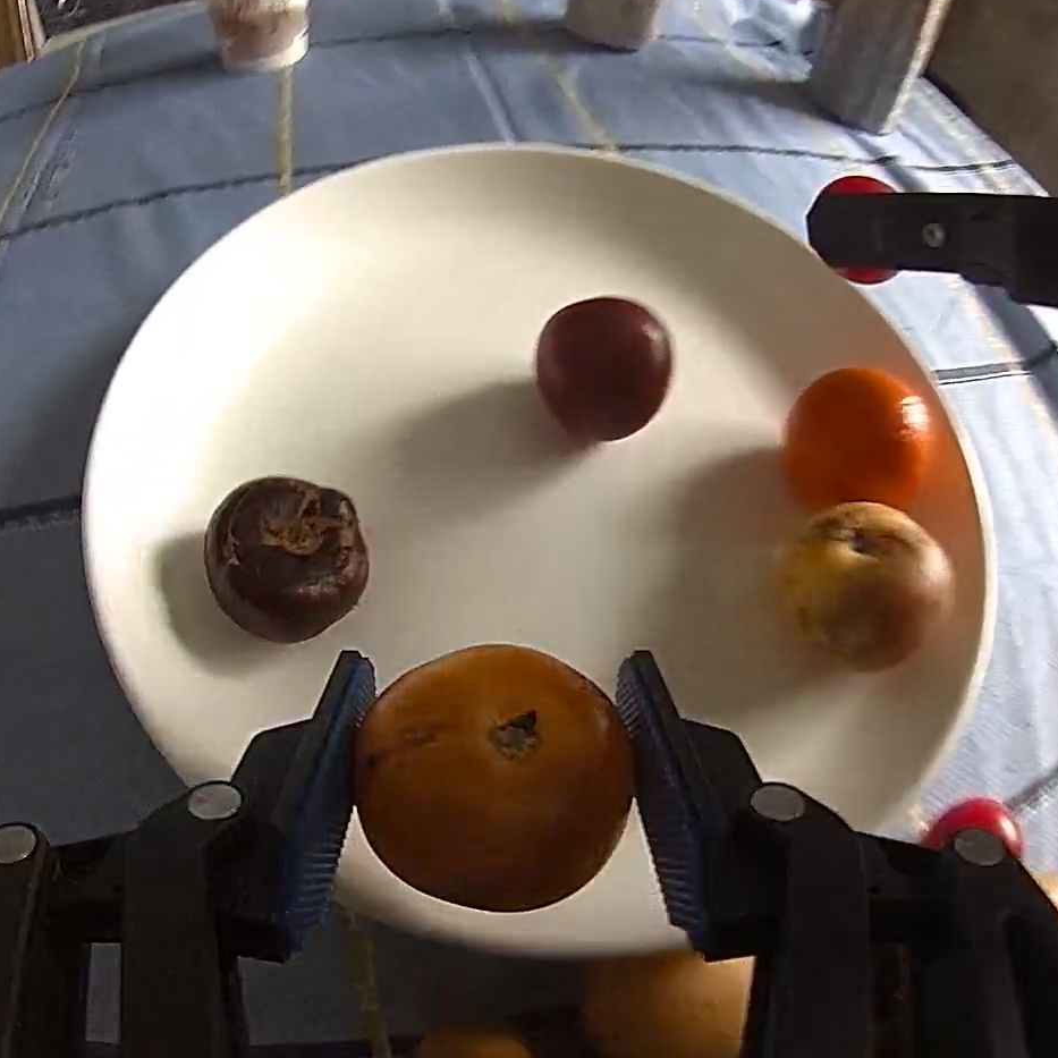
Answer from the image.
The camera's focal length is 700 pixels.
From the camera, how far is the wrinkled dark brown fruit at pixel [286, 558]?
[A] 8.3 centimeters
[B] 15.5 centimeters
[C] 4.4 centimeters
[B]
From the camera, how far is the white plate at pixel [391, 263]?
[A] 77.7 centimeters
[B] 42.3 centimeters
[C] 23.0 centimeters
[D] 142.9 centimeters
[C]
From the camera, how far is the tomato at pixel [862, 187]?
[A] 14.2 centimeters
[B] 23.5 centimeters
[A]
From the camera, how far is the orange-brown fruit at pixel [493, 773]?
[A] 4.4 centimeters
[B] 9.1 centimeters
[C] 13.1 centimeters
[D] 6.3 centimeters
[B]
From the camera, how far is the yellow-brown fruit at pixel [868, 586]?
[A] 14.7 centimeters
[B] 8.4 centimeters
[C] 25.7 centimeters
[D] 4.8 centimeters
[A]
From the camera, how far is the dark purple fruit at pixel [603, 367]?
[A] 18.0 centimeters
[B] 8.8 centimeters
[A]
